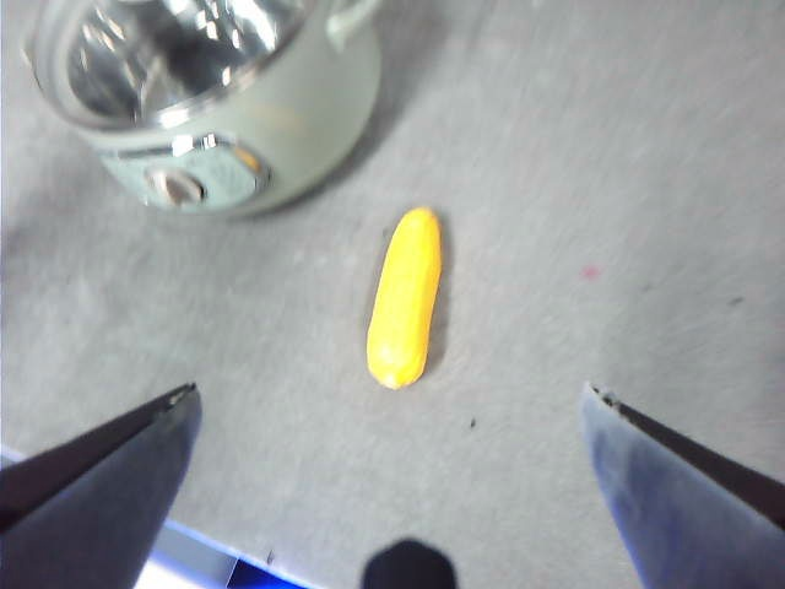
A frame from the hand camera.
What is the true length of the corn at (399, 330), not its size in pixels, in centimetres? Return JSON.

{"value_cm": 13.5}

Could you tell me the width of the corn at (399, 330), in centimetres? Return JSON.

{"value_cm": 4.0}

Which one is more in the foreground, the lid at (118, 64) or the corn at (399, 330)? Return JSON.

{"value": "corn"}

